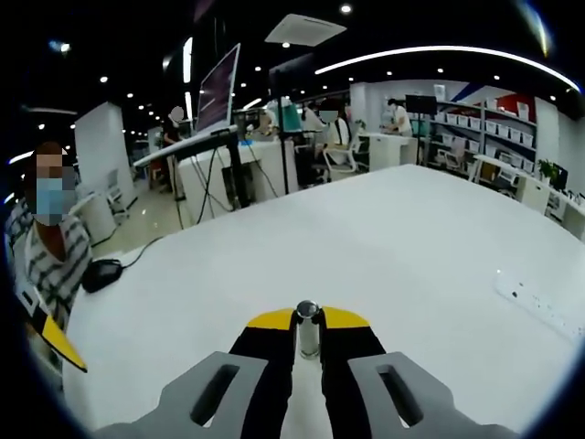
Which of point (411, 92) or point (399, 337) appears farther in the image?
point (411, 92)

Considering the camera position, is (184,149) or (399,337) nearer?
(399,337)

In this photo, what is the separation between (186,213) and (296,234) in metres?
2.662

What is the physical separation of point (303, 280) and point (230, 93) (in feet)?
1.423

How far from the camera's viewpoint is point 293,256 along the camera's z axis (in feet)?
0.830

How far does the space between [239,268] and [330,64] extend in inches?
209.32

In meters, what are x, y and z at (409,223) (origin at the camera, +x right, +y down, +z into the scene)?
(0.188, 0.001, 0.303)

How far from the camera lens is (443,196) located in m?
0.409

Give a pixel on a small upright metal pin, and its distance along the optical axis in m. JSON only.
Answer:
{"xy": [308, 340], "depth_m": 0.118}

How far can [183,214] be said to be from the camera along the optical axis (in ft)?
7.836

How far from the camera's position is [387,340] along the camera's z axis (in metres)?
0.134

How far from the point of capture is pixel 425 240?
25.7cm

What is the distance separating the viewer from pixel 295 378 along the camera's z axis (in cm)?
11.3

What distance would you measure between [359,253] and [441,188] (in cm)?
42.3

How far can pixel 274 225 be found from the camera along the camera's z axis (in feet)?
1.089

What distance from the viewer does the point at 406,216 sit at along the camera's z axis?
12.92 inches

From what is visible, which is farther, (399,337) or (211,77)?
(211,77)

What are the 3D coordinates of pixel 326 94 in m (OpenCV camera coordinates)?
(0.744, -3.923, 4.961)
